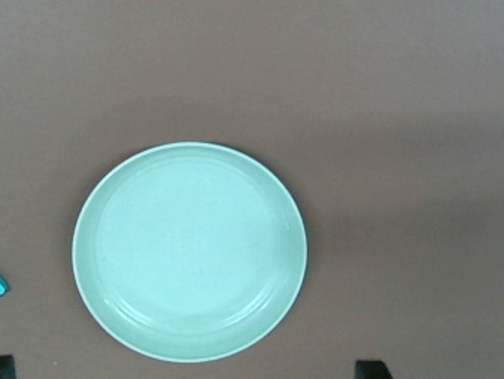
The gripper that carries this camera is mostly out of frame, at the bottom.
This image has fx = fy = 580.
Along the gripper's pointing direction, the green plate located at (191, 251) lies ahead of the fingertips by 342 mm.
